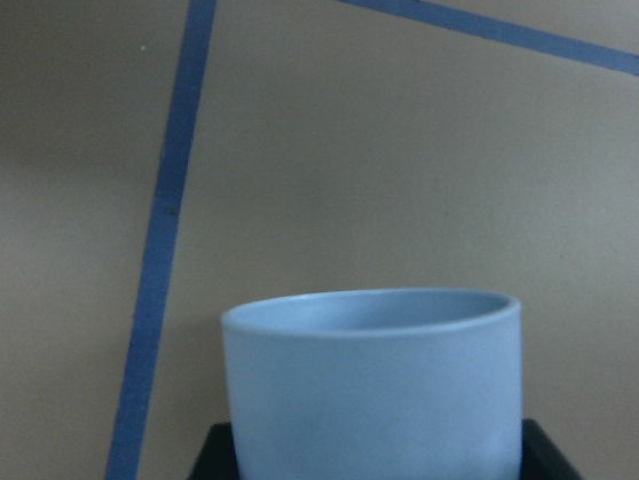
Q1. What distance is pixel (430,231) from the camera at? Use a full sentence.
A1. Looking through the camera, pixel (430,231) is about 196 mm away.

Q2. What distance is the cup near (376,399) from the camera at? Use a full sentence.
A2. Looking through the camera, the cup near (376,399) is about 118 mm away.

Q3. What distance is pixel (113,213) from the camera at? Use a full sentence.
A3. Looking through the camera, pixel (113,213) is about 182 mm away.

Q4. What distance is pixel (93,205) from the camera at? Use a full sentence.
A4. Looking through the camera, pixel (93,205) is about 182 mm away.

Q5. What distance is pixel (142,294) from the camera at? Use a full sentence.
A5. Looking through the camera, pixel (142,294) is about 181 mm away.

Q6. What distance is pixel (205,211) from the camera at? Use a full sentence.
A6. Looking through the camera, pixel (205,211) is about 186 mm away.

